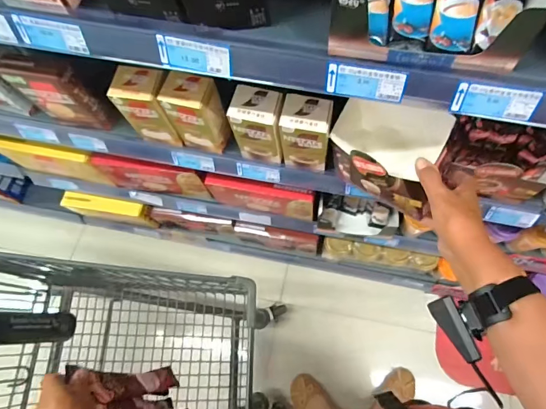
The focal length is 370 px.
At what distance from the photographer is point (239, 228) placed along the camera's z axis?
1087 mm

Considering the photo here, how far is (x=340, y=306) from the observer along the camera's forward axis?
52.58 inches

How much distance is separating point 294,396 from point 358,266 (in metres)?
0.459

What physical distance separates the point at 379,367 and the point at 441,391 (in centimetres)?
21.0

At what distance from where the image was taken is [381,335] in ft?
4.256

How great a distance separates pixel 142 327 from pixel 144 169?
37.3 cm

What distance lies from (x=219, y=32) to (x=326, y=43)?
0.379 feet

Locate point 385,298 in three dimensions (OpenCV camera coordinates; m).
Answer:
(0.402, 0.336, 1.293)

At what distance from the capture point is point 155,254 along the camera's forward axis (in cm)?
155.5

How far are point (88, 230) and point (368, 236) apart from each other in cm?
110.5

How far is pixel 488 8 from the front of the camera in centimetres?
33.1

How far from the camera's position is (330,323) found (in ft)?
4.396

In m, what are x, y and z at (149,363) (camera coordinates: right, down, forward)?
(-0.278, 0.364, 0.889)

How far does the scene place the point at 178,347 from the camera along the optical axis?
0.883m

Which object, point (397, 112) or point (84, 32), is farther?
point (397, 112)

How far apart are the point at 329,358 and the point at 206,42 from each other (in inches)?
47.29

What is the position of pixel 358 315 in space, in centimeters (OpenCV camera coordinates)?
(31.1, 40.2, 132.2)

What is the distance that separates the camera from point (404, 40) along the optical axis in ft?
1.188

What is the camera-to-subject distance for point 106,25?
16.52 inches

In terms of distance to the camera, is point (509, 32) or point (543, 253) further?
point (543, 253)

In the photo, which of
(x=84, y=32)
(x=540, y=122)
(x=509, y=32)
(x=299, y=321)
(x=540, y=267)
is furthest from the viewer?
(x=299, y=321)

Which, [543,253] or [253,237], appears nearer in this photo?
[543,253]

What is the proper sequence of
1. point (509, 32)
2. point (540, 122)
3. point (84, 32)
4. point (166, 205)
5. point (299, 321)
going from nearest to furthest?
point (509, 32) < point (540, 122) < point (84, 32) < point (166, 205) < point (299, 321)
